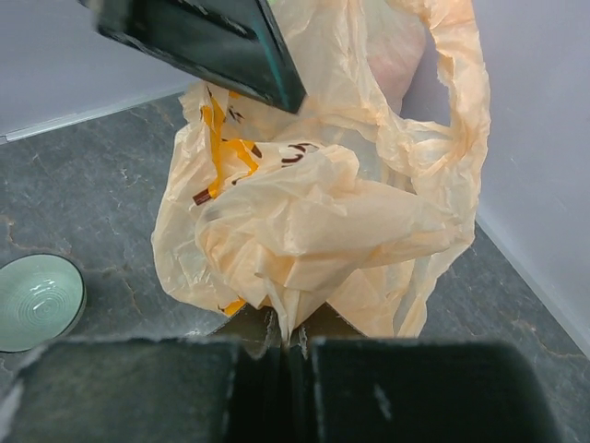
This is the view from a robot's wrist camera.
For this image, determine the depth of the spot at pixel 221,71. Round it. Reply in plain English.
Relative to the camera, the spot at pixel 221,71 sits at a depth of 16 cm.
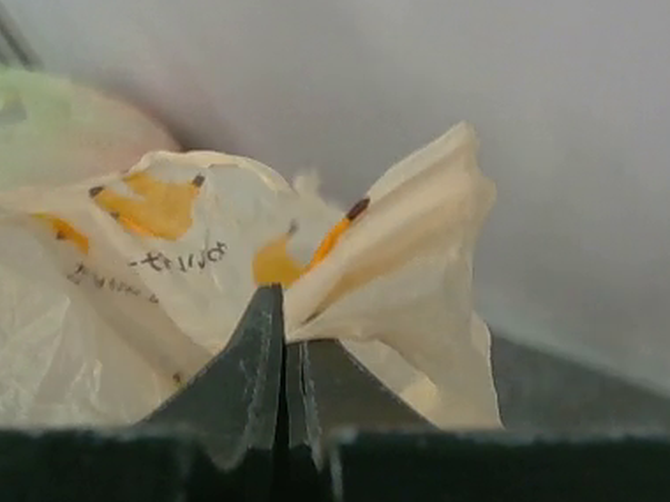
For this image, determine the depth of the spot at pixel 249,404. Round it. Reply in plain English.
Relative to the camera, the spot at pixel 249,404 sits at a depth of 9 cm.
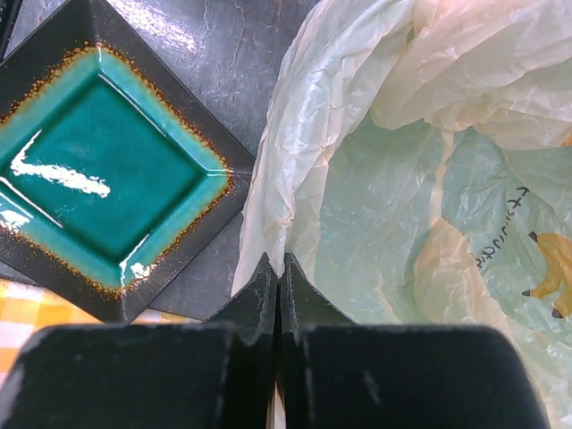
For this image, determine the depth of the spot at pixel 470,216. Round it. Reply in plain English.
Relative to the camera, the spot at pixel 470,216 sits at a depth of 28 cm.
